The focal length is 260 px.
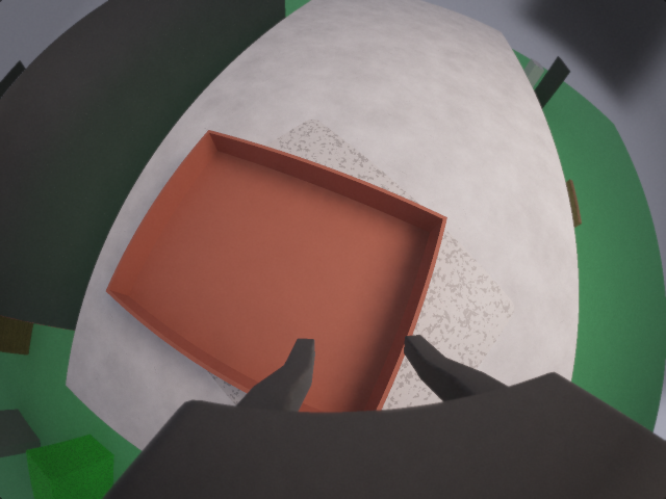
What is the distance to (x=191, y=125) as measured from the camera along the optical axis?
0.338 meters

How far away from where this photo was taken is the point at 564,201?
33.4 centimetres

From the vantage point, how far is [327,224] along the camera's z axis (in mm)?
285

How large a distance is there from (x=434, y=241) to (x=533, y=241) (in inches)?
7.63

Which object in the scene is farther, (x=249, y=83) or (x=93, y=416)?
(x=93, y=416)

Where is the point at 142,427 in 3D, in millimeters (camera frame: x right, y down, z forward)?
(-227, 212, 194)

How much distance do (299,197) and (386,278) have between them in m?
0.136

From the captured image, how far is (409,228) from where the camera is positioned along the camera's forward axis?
0.949 ft

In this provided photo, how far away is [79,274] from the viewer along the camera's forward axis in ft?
1.321

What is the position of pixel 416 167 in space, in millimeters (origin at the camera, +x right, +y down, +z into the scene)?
(113, -110, 325)

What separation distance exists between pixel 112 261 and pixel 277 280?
0.239m

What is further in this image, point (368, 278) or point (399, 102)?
point (399, 102)

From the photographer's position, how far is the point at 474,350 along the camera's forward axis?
0.247 m

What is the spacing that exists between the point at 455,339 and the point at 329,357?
13.9 centimetres

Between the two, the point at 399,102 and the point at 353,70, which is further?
the point at 353,70

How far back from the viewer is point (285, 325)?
0.247m

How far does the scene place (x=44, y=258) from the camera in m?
0.291
